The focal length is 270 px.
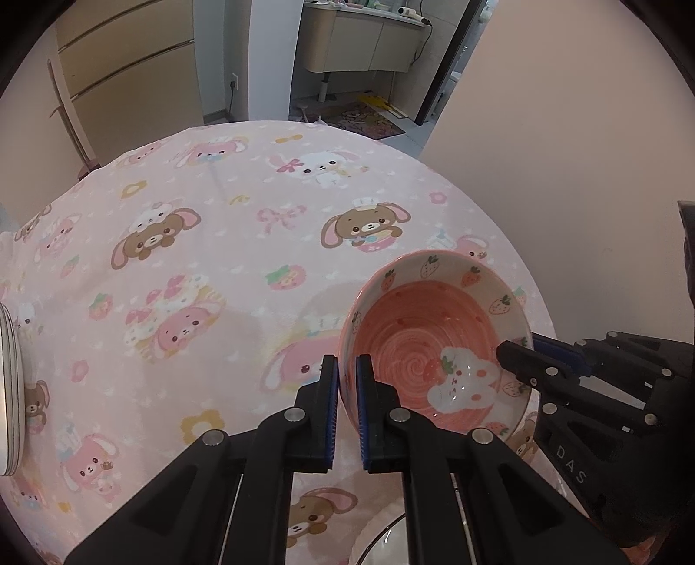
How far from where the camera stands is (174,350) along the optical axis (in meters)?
0.168

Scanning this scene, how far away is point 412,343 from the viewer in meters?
0.156

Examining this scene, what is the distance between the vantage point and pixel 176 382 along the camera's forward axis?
159mm

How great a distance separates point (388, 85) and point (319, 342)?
7.332 feet

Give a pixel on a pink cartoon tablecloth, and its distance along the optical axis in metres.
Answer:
[217,244], 0.210 metres

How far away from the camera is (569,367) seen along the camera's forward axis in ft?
0.319

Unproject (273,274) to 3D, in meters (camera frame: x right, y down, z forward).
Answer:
(-0.060, -0.016, 0.209)

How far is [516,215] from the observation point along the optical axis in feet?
1.219

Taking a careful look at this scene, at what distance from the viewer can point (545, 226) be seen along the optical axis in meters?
0.332

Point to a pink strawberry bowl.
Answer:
[435,340]

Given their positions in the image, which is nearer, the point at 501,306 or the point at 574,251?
the point at 501,306

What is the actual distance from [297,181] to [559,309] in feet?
1.539

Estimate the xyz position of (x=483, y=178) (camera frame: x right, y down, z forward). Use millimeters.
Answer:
(237, -199, 391)

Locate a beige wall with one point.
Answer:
(565, 174)

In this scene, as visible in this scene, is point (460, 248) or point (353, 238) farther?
point (460, 248)

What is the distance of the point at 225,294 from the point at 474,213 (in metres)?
0.290

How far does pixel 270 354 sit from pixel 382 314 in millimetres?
91

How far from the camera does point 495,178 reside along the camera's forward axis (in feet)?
1.211

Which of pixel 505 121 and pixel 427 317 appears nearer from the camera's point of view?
pixel 427 317

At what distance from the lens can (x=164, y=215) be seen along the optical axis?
21.0 cm
